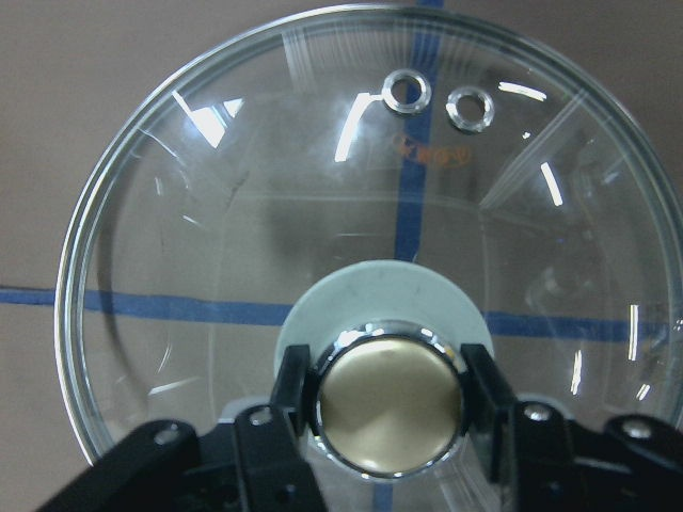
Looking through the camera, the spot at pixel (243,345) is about 22 centimetres away.
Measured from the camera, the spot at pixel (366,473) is 14 centimetres away.
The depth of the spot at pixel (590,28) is 19 centimetres.
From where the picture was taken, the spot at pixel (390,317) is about 16 centimetres away.
